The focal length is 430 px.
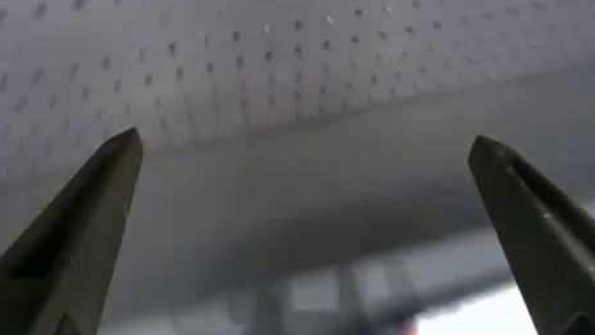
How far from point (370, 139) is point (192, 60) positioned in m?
0.18

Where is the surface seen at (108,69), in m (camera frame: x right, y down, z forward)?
(-0.154, -0.079, 0.335)

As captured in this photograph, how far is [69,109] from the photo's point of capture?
350 millimetres

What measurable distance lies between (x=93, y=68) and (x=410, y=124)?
29.3cm

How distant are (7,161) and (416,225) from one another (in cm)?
36.5

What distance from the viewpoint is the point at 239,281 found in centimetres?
32.6

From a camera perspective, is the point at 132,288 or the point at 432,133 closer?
the point at 132,288

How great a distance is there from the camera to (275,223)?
35.7 centimetres

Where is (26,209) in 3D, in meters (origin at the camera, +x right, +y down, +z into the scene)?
(-0.244, 0.038, 0.367)

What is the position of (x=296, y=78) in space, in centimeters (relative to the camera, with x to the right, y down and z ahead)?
(-0.2, -8.1, 39.1)

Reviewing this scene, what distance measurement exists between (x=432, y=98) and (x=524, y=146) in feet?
0.33

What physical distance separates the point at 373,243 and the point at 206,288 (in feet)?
0.45

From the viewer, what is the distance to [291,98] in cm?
40.5

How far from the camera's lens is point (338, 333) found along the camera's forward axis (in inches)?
11.84

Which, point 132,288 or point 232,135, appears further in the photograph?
point 232,135

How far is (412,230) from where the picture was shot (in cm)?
35.2

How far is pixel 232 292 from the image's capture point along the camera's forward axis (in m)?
0.32

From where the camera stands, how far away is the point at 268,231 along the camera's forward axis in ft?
1.16

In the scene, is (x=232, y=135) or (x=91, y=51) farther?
(x=232, y=135)

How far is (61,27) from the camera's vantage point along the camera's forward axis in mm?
302

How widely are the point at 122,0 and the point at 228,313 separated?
241mm
